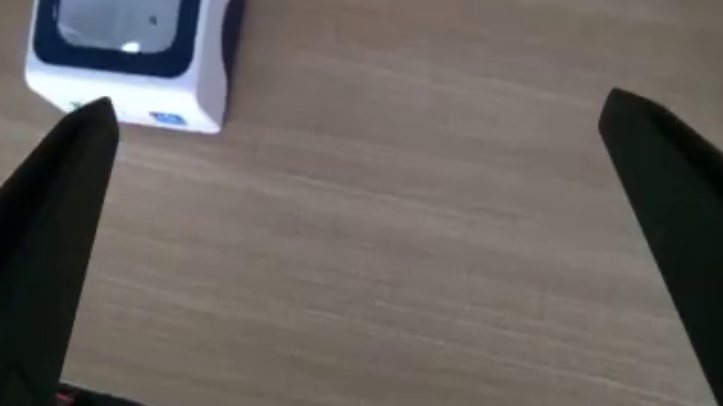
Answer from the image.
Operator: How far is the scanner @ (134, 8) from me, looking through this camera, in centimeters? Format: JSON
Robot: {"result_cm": 29.7}
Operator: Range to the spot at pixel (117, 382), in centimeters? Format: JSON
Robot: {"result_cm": 33.9}
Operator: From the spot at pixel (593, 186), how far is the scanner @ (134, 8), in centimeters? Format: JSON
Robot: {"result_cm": 26.0}
